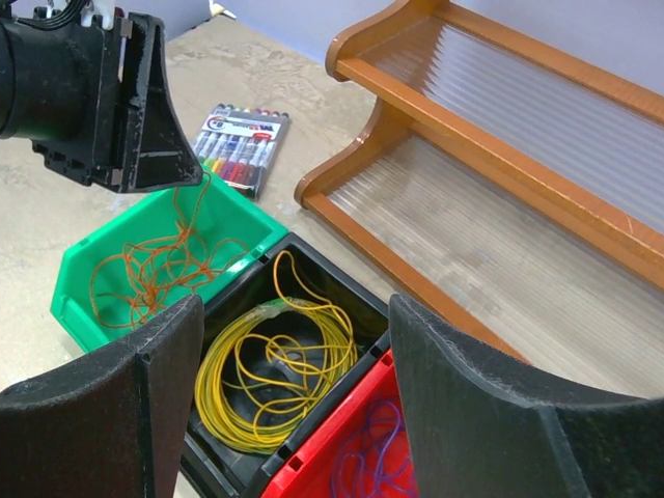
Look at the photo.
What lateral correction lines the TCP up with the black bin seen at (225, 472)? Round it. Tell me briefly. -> For the black bin: 5 cm left.
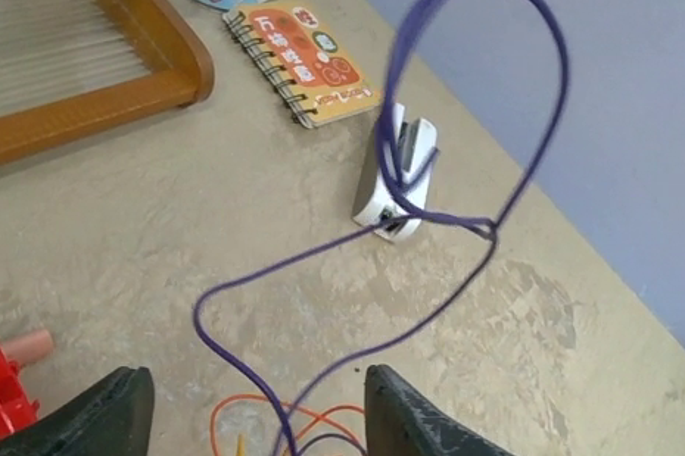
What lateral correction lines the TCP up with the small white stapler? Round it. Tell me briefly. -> For the small white stapler: 6 cm right.
